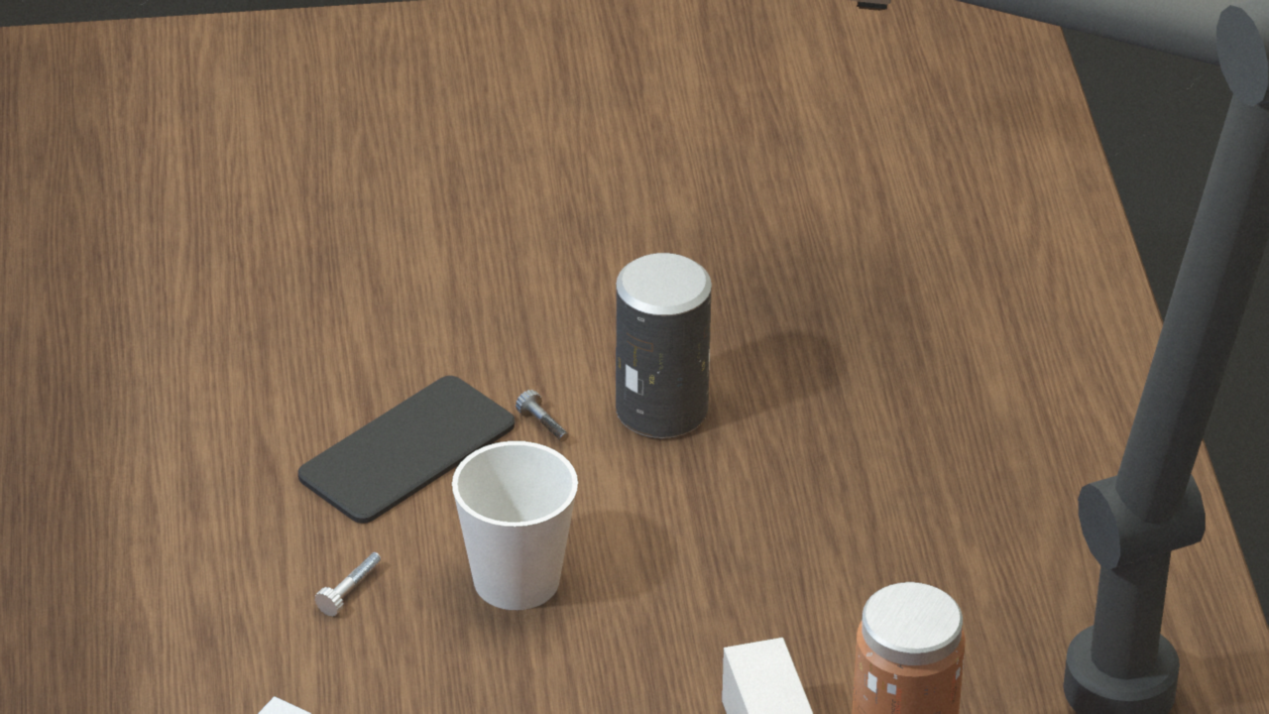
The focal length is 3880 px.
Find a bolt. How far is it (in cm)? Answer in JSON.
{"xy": [532, 407], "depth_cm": 275.2}
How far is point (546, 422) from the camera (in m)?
2.741
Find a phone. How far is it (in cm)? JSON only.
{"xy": [405, 448], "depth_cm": 272.5}
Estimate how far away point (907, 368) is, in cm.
280.7
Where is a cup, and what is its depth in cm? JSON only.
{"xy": [516, 521], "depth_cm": 264.1}
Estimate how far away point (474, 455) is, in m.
2.599
